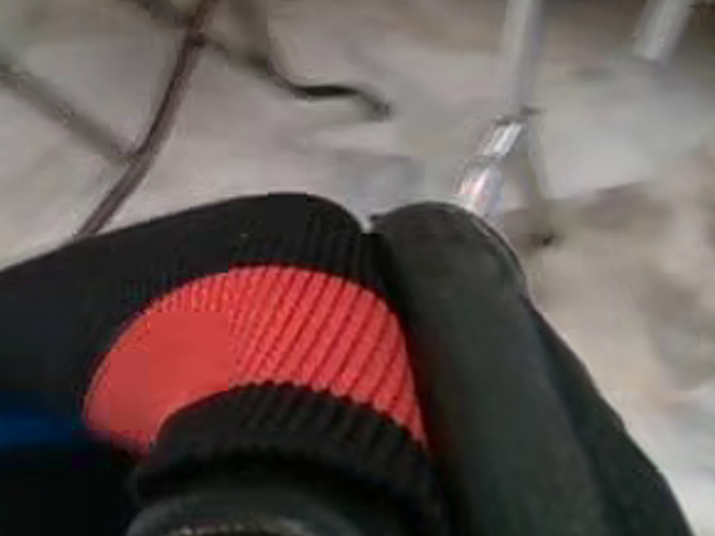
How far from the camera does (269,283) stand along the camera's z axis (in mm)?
69

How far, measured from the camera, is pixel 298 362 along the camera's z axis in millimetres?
68

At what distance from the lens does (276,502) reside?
70 mm

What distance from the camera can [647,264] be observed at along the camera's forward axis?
1230 millimetres

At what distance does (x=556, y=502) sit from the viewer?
7.6 cm

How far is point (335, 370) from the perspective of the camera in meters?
0.069

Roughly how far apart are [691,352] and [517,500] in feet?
3.691

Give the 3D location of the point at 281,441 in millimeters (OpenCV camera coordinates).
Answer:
(-5, 12, 69)

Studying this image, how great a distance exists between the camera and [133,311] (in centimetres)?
7.4

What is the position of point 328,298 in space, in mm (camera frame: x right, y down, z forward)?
(-2, 2, 69)

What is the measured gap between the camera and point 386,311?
72 mm

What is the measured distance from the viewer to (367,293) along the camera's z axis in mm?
71

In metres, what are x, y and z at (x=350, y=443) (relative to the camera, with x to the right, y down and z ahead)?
(-0.001, 0.012, 0.071)
